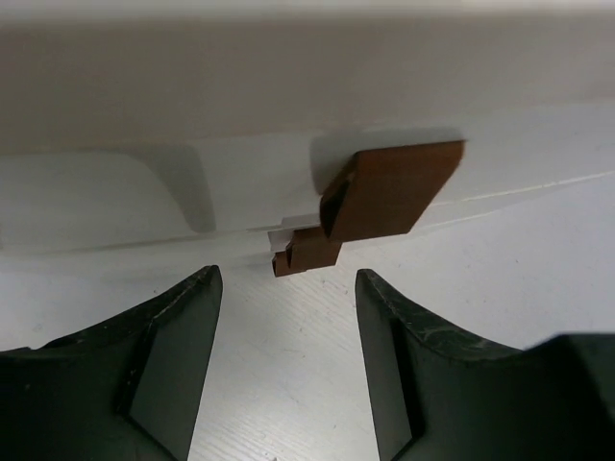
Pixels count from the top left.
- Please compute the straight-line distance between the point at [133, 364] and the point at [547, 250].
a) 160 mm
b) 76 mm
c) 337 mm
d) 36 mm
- c
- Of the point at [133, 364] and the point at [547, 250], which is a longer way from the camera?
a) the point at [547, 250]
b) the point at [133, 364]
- a
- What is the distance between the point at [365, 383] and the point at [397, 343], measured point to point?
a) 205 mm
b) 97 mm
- a
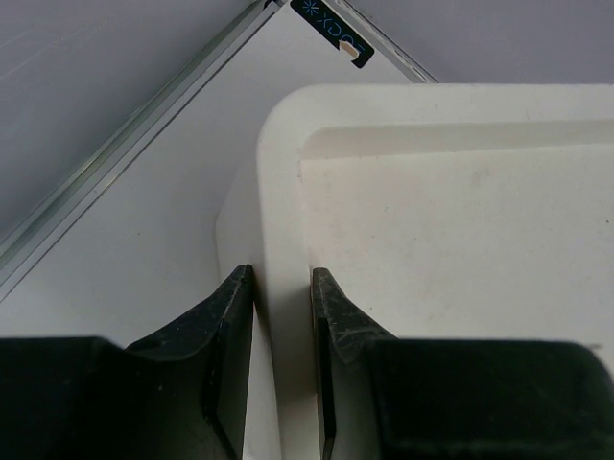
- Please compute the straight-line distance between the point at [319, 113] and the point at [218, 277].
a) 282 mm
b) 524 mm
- a
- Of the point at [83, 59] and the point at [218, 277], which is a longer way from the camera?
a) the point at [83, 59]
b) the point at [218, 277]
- b
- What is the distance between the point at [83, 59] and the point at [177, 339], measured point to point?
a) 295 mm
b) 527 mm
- a
